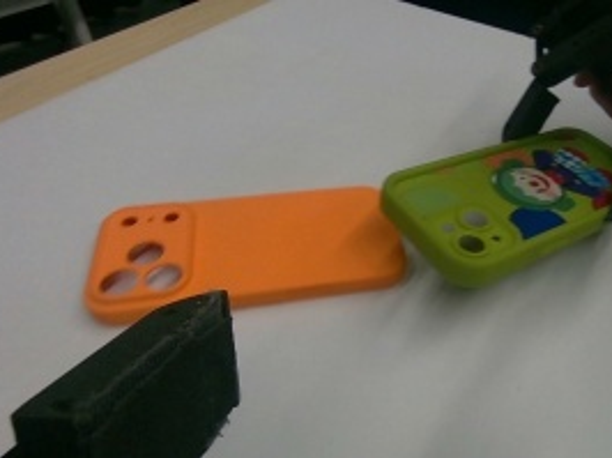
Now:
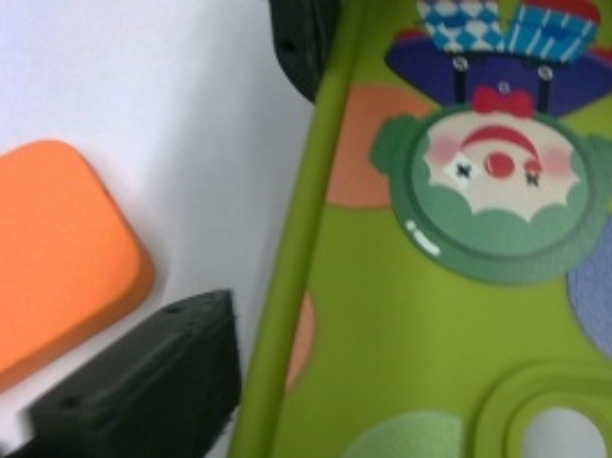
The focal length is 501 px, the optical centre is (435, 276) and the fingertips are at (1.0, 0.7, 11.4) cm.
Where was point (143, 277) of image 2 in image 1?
[398, 274]
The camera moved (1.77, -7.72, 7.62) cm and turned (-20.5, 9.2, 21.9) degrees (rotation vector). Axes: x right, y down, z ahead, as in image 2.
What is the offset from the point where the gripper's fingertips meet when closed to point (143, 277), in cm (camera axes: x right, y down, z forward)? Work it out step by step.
Match in image 1: (398, 274)
Lens distortion: small
With the camera's turn undone = (398, 274) rotated by (20.5, -9.2, -21.9) degrees = (277, 120)
Shift in y = 120 − 277 = -157 px
Pixels from centre = 120 − 276 = -156 px
Depth = (focal length × move down − pixels from centre × move ahead) ÷ shift = (501 × (-7.72) − (-156) × 7.62) ÷ (-157) = (-3867.72 − (-1188.72)) ÷ (-157) = -2679 ÷ (-157) = 17.1 cm
Right of the camera = (x − centre x) × depth ÷ focal length = (143 − 435) × 17.1 ÷ 501 = -10.0 cm
Down from the camera = (y − centre y) × depth ÷ focal length = (277 − 276) × 17.1 ÷ 501 = 0.0 cm
From the fingertips = (right, down, depth) − fingertips = (-10.0, 0.0, 17.1) − (1.0, 0.7, 11.4) = (-11.0, -0.7, 5.7) cm
Would closing now pinch that exact spot? no
